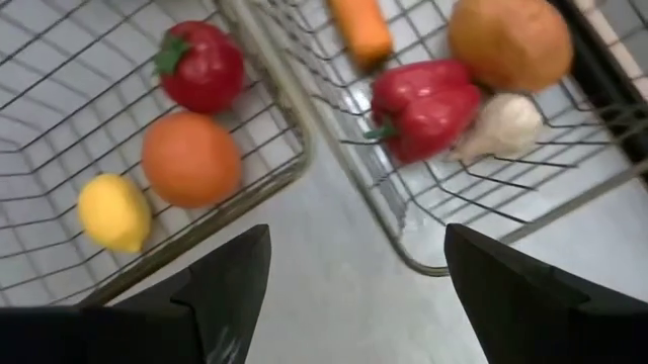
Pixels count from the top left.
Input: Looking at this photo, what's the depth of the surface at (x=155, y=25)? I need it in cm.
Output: Close to 31.0 cm.
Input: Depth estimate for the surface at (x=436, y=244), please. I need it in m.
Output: Somewhere near 0.284 m.
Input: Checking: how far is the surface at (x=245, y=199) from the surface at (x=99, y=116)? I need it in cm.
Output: roughly 16.4 cm
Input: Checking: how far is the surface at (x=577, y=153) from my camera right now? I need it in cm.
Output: Roughly 27.4 cm from the viewpoint.
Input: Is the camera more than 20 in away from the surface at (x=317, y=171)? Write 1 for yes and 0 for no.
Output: 0
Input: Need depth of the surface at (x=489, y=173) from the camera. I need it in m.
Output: Estimated at 0.280 m.
